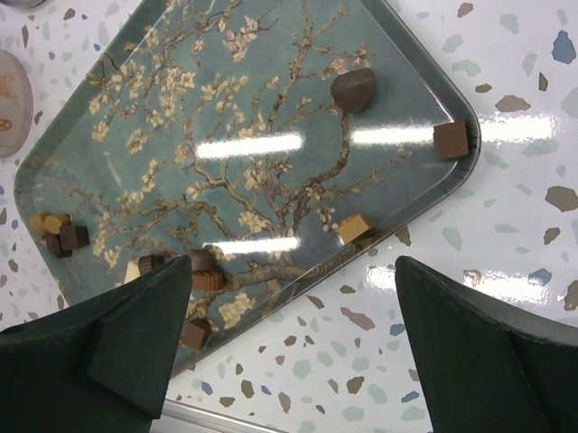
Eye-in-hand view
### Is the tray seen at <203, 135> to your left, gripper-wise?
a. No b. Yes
b

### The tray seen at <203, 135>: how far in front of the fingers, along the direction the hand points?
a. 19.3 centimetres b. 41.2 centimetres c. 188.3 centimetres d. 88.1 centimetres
a

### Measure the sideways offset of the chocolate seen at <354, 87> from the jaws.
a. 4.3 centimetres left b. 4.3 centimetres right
b

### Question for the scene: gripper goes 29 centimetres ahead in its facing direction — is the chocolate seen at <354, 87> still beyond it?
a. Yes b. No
b

